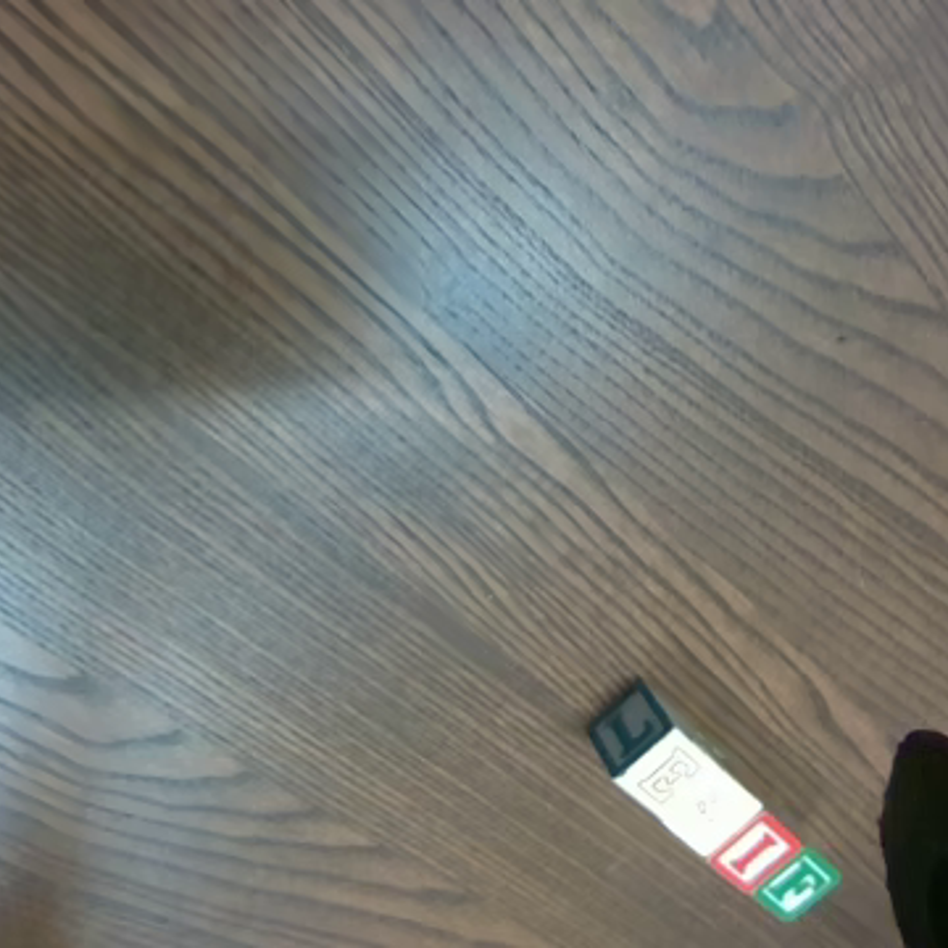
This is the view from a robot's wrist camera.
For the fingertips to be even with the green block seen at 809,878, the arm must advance 0.163 m.
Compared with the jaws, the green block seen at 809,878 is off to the right.
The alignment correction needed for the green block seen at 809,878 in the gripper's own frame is 0.154 m right and 0.221 m down.
